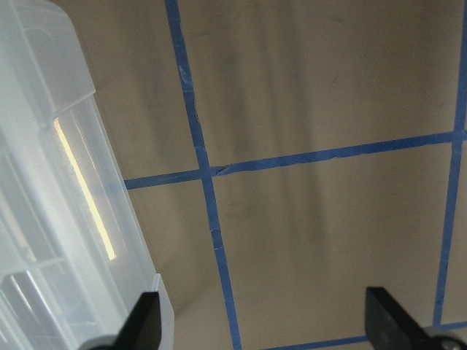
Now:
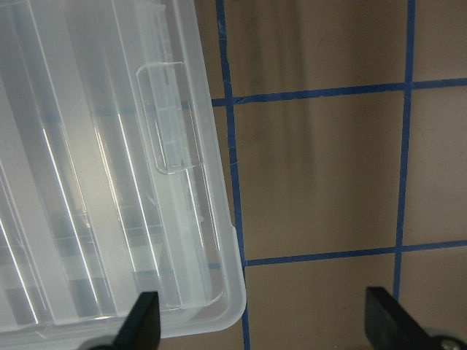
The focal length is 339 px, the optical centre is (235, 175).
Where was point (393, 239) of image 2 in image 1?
[430, 318]
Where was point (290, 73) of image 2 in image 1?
[289, 130]
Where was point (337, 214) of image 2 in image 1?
[358, 296]
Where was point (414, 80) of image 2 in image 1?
[466, 128]
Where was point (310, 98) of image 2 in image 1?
[319, 161]
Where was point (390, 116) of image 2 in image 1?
[431, 176]
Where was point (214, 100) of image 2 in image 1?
[183, 173]
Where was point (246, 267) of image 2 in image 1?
out of view
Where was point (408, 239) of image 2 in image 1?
[450, 317]
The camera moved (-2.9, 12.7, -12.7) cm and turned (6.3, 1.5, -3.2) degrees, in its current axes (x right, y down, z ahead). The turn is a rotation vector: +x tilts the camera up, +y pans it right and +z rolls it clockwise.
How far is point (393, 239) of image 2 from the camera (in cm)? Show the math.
In image 1: (430, 318)
Lens distortion: small
Without the rotation = (430, 318) rotated by (-6.3, -1.5, 3.2) degrees = (419, 373)
Parallax in y = 373 - 239 = 134 px
Pixels from centre = 373 - 175 = 198 px
Depth = (focal length · move down - pixels from centre · move ahead) / parallax = (339 · 12.7 - 198 · (-12.7)) / 134 = (4305.3 - (-2514.6)) / 134 = 6819.9 / 134 = 50.9 cm
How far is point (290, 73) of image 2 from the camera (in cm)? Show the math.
In image 1: (289, 130)
Lens distortion: small
Without the rotation = (289, 130) rotated by (-6.3, -1.5, 3.2) degrees = (281, 170)
Parallax in y = 170 - 73 = 97 px
Pixels from centre = 170 - 175 = -5 px
Depth = (focal length · move down - pixels from centre · move ahead) / parallax = (339 · 12.7 - (-5) · (-12.7)) / 97 = (4305.3 - 63.5) / 97 = 4241.8 / 97 = 43.7 cm
